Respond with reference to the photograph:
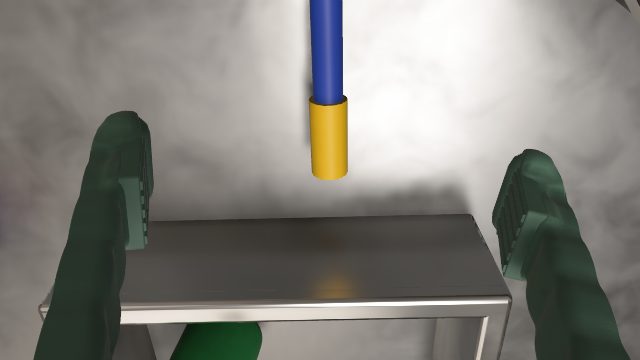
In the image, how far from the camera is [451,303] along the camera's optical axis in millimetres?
320

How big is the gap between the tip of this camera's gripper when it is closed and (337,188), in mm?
216

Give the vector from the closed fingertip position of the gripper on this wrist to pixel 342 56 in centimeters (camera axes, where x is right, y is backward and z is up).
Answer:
(1.1, -13.0, 7.5)

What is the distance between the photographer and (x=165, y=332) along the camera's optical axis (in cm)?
47.3

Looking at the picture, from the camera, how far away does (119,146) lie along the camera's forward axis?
148mm

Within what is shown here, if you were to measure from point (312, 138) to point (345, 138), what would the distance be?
0.023 m

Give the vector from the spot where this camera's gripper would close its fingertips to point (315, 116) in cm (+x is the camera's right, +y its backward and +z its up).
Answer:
(-0.6, -14.2, 3.8)

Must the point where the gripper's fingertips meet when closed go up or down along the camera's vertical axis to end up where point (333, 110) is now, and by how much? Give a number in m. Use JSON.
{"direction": "up", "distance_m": 0.041}

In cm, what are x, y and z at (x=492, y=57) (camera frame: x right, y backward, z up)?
(12.1, -33.9, 8.6)

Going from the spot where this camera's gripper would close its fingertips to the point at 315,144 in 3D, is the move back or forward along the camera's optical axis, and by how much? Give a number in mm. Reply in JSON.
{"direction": "forward", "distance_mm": 153}

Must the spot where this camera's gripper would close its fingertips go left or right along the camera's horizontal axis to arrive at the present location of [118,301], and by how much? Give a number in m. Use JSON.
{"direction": "left", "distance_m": 0.050}

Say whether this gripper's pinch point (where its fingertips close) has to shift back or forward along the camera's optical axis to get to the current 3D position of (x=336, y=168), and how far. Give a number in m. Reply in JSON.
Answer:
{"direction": "forward", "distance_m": 0.159}

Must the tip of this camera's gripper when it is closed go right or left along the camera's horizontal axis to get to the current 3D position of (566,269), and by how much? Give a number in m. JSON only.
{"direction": "right", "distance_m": 0.058}

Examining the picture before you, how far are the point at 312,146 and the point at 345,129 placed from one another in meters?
0.026

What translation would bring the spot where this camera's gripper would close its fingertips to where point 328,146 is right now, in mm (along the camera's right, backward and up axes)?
(2, -149, 19)

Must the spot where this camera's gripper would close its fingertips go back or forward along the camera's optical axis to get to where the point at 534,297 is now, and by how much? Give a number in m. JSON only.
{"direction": "back", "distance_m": 0.045}

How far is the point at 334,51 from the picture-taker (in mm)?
298

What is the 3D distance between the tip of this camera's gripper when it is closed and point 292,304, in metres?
0.170

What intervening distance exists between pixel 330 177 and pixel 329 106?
53 millimetres

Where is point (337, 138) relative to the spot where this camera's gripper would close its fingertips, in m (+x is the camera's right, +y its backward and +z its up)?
(0.008, -0.148, 0.024)
